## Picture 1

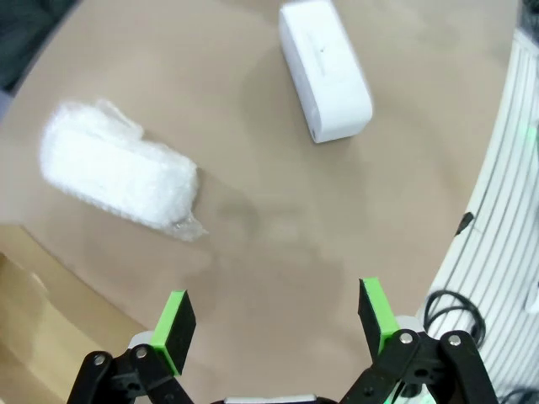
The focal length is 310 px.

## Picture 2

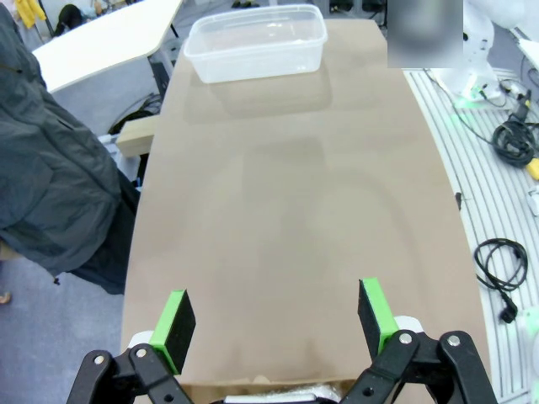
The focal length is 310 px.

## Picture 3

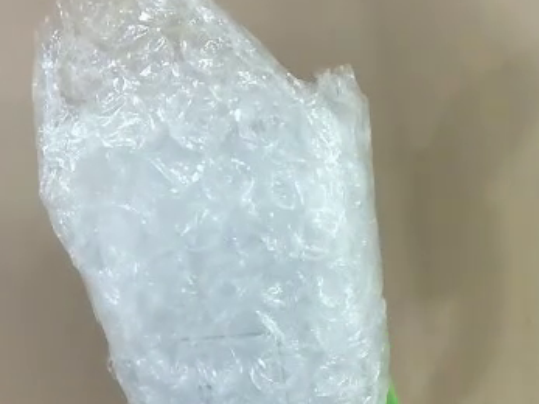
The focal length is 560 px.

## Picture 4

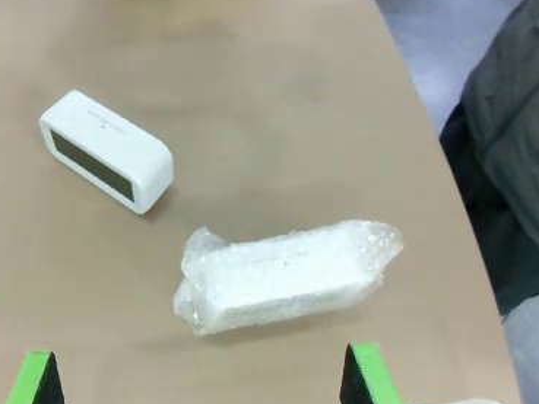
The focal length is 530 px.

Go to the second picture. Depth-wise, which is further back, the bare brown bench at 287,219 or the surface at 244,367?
the bare brown bench at 287,219

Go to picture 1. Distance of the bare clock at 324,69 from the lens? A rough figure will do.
0.24 m

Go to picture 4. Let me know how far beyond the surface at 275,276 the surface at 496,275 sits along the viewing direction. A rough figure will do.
0.38 m

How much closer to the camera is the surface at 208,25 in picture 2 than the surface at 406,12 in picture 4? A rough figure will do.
1.39 m

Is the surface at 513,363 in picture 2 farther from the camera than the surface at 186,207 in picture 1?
yes

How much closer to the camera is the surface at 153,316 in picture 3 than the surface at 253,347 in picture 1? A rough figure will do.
0.19 m

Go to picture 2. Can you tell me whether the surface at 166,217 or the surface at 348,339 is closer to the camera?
the surface at 348,339

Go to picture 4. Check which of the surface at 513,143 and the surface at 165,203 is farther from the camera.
the surface at 513,143

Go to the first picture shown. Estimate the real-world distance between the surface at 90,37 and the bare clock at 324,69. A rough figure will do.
0.32 m

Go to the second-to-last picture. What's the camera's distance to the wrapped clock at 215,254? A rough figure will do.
0.10 m

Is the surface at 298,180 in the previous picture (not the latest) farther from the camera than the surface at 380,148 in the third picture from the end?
no

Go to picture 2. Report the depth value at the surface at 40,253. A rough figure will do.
0.55 m

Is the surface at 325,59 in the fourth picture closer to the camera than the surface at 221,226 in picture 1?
no

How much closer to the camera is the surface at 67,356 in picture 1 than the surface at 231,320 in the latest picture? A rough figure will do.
0.14 m

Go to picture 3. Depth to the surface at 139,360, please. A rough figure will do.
0.11 m

